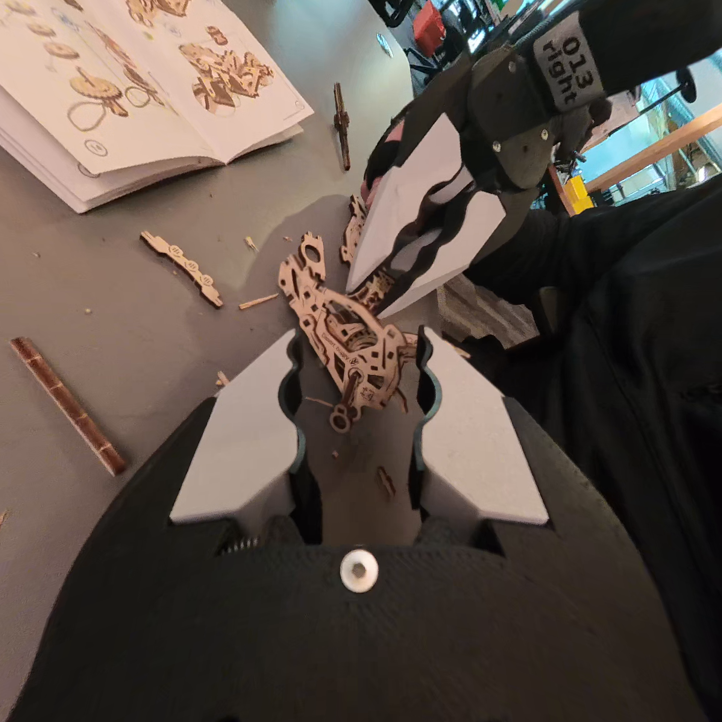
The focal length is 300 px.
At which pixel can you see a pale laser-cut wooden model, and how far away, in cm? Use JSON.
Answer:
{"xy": [343, 351], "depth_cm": 16.2}

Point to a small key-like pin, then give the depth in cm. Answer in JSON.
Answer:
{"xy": [343, 417], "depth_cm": 16.7}

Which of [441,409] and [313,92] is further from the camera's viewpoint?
[313,92]

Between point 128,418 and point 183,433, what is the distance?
0.165ft

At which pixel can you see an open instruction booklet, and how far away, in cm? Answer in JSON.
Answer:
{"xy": [156, 97], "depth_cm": 14.7}

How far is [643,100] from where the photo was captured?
397.6 cm

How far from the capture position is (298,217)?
20.8cm

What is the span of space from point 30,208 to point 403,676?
17.3 centimetres

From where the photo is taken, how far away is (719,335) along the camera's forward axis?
0.678 ft

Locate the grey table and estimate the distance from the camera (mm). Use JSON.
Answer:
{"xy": [117, 312], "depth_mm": 119}

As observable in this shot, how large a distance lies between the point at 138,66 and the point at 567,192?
2.829m

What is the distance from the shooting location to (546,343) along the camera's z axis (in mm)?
327

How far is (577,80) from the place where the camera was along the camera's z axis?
155 millimetres

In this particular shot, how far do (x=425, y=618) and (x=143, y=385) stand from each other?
12.2 centimetres

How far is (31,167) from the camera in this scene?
111mm

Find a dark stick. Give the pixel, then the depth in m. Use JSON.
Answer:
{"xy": [66, 404], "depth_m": 0.098}

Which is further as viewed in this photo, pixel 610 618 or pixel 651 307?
pixel 651 307

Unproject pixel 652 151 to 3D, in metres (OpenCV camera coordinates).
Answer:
(3.553, -2.546, 3.686)

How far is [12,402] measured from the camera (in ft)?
0.305

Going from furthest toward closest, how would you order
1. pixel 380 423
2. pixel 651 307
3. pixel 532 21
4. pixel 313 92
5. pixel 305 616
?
1. pixel 532 21
2. pixel 313 92
3. pixel 651 307
4. pixel 380 423
5. pixel 305 616

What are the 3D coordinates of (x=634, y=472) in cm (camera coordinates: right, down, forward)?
(18.1, 7.3, 20.0)

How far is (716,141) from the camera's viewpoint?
390.6cm
